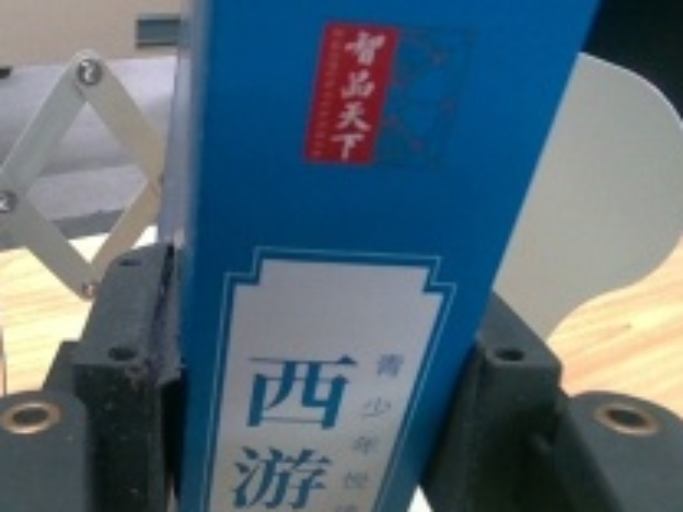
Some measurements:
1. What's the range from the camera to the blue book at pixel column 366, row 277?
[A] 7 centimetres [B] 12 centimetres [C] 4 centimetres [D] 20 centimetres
A
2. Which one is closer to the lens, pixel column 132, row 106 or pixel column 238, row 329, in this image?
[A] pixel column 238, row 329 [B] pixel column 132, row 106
A
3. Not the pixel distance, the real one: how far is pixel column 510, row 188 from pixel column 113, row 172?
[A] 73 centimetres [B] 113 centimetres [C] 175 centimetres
C
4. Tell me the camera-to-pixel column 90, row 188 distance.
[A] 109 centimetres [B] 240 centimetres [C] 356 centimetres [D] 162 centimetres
D
